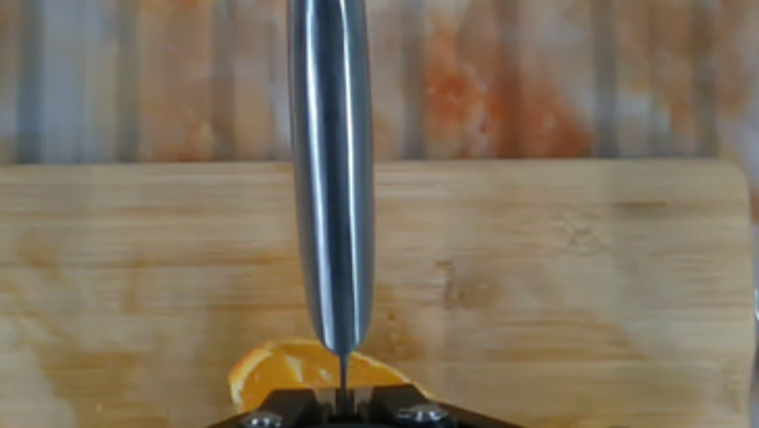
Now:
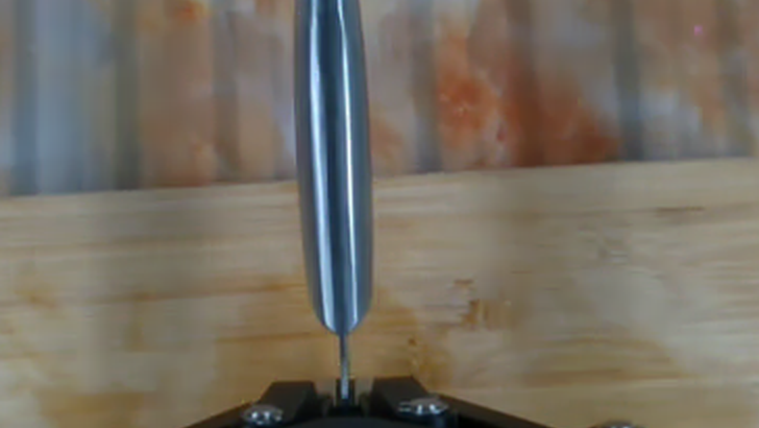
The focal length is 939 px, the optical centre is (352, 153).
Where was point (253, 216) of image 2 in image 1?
[246, 193]
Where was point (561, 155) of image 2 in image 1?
[539, 149]
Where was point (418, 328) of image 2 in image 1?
[396, 305]
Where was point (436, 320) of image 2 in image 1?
[414, 297]
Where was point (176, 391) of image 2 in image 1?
[167, 355]
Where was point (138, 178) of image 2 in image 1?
[137, 152]
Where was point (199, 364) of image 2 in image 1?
[190, 330]
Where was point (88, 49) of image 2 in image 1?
[93, 26]
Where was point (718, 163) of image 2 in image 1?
[684, 164]
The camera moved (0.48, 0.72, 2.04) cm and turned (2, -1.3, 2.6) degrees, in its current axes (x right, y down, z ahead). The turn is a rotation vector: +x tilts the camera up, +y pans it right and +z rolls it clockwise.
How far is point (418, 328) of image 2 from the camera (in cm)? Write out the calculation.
In image 1: (396, 305)
Lens distortion: small
Corrected for the turn = (396, 305) rotated by (-2, 1.3, -2.6) degrees = (425, 336)
Parallax in y = 336 − 328 = 8 px, too small to triangulate
Depth by eye ≈ 34.0 cm
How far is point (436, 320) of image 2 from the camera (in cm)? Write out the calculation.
In image 1: (414, 297)
Lens distortion: small
Corrected for the turn = (414, 297) rotated by (-2, 1.3, -2.6) degrees = (443, 328)
Parallax in y = 328 − 320 = 8 px, too small to triangulate
Depth by eye ≈ 34.1 cm
